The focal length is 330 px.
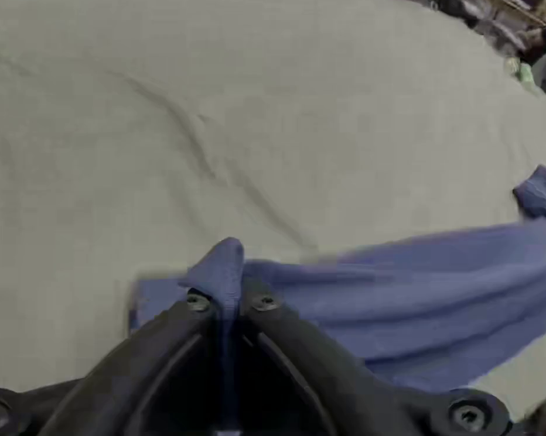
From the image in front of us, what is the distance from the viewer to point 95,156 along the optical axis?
239 millimetres

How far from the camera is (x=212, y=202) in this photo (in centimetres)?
25.2

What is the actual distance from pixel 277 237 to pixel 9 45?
0.381 meters

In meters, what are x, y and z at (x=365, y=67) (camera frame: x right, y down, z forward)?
(0.153, -0.230, 0.482)

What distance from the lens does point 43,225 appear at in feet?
0.638

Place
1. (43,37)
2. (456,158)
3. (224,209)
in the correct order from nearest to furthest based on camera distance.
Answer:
(224,209), (43,37), (456,158)

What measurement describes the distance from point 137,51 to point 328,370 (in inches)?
15.39

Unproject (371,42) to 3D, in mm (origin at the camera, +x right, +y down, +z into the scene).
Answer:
(201, -327, 569)

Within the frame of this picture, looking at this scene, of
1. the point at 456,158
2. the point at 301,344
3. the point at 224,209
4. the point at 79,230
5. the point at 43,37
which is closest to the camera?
the point at 301,344

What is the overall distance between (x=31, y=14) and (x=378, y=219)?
1.711 ft

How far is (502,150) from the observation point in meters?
0.458

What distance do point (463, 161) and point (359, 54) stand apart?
257mm

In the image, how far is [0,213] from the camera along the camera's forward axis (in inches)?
7.26

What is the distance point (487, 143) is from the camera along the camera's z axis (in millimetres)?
455

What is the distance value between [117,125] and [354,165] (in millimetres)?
229

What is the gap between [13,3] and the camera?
12.95 inches

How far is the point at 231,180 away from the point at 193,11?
357 millimetres

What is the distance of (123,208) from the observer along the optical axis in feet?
0.736

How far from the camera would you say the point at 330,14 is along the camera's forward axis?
0.622 m

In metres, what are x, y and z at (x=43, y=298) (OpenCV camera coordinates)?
(-0.135, 0.057, 0.171)

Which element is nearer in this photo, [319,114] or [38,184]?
[38,184]

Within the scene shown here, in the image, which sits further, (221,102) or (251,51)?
(251,51)
